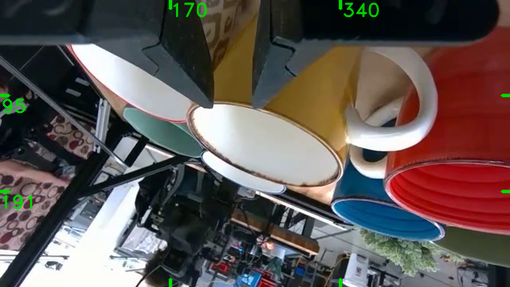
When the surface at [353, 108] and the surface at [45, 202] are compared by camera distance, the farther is the surface at [45, 202].
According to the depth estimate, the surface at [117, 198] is 466.0 cm from the camera.
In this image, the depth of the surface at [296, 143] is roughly 16.5 cm.
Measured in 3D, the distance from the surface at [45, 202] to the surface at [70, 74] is 240.5 cm.
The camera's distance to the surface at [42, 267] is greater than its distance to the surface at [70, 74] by 319.8 cm.
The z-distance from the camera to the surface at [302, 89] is 12.4 cm.
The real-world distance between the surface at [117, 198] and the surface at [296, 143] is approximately 524.6 cm.
